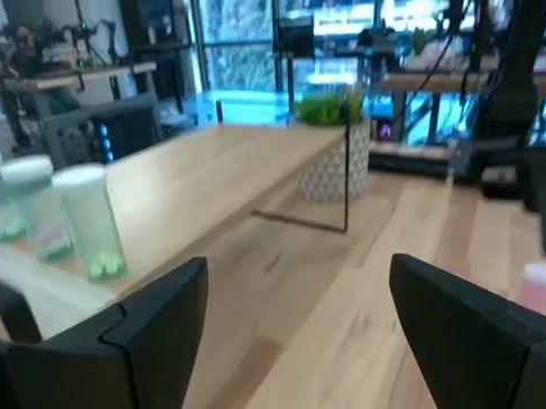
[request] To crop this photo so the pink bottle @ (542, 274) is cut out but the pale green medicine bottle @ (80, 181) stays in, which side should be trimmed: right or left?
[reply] right
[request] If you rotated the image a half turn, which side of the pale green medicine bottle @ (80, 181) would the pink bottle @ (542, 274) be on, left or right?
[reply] left
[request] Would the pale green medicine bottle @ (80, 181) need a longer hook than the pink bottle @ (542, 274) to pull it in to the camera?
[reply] no
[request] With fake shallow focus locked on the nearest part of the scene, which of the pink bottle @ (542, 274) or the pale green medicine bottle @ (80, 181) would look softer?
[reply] the pink bottle
